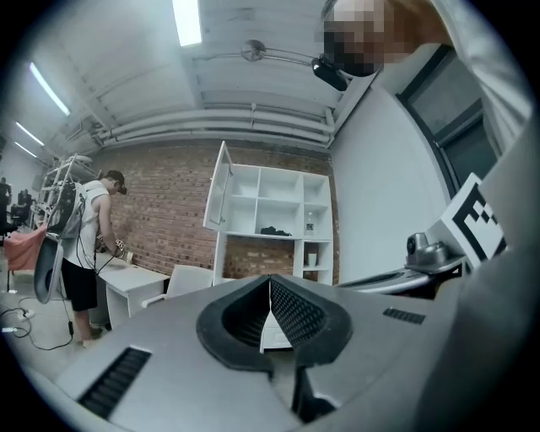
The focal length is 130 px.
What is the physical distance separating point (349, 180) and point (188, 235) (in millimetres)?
1960

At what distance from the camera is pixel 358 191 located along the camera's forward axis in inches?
48.61

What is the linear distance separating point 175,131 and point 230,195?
139.8cm

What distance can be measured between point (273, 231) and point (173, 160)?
1.62m

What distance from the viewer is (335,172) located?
1.67 meters

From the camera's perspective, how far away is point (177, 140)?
150.0cm

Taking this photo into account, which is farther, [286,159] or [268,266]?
[286,159]

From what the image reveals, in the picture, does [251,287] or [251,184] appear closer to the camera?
[251,287]

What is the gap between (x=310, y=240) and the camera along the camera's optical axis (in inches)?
42.01

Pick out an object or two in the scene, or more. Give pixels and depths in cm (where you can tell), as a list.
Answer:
- white shelf cabinet [283, 215]: 134.4 cm
- person [89, 245]

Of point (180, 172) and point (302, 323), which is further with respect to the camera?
point (180, 172)

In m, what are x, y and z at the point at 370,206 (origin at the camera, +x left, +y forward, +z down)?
(-0.990, 1.054, -0.078)

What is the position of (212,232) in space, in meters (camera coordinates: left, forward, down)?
(0.605, 1.281, 0.194)

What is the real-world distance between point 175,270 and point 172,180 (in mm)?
1074

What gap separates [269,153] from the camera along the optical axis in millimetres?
1625

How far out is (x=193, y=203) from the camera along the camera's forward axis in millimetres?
1324

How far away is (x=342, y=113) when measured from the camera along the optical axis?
1.20 metres

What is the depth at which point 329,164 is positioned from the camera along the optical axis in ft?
5.66
